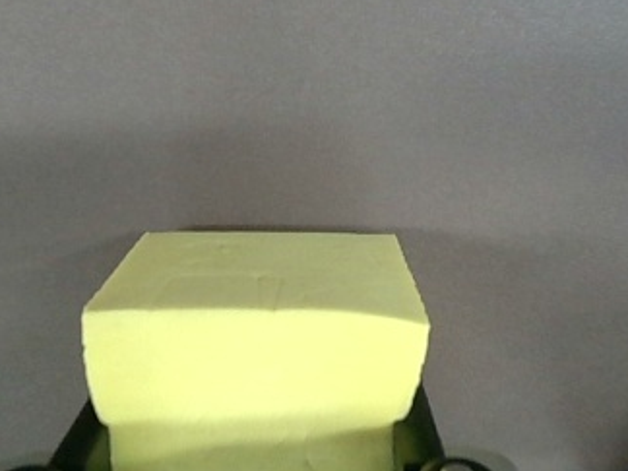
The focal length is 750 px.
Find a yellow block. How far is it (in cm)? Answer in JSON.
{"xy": [254, 359], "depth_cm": 12.6}
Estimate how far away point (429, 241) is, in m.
0.199
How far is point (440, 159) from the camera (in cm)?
19.6
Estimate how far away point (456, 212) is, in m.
0.198
